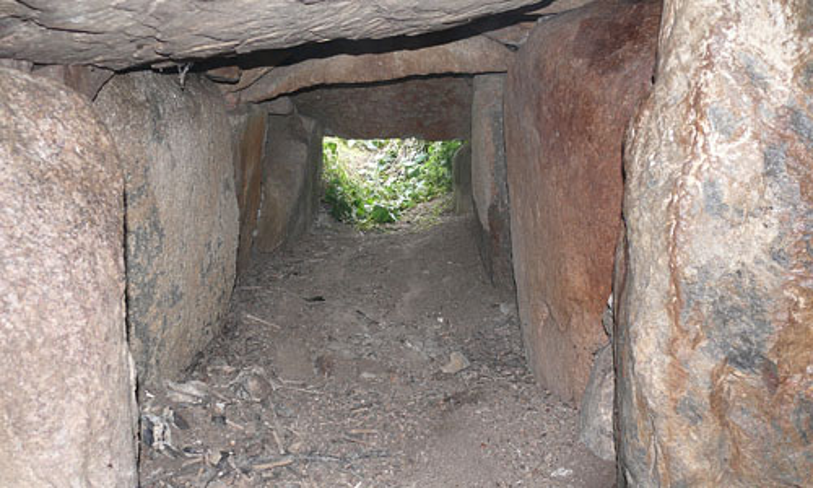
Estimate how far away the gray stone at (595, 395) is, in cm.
252.3
